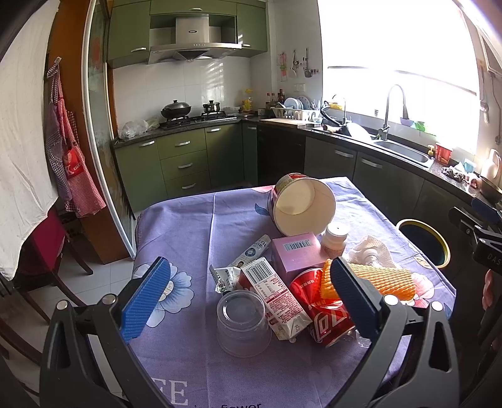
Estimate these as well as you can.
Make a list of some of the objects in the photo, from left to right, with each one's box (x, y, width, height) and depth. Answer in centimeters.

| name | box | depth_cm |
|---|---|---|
| black cooking pot | [161, 100, 30, 20] | 163.7 |
| clear plastic cup | [217, 290, 54, 68] | 17.0 |
| white red carton | [239, 257, 73, 84] | 20.0 |
| paper bucket | [269, 173, 67, 63] | 45.6 |
| pink cardboard box | [271, 233, 57, 54] | 29.2 |
| crushed red soda can | [289, 268, 65, 79] | 18.6 |
| orange corn cob | [320, 259, 95, 42] | 18.4 |
| white plastic bottle | [321, 221, 28, 38] | 29.0 |
| crumpled white tissue | [344, 235, 56, 33] | 31.7 |

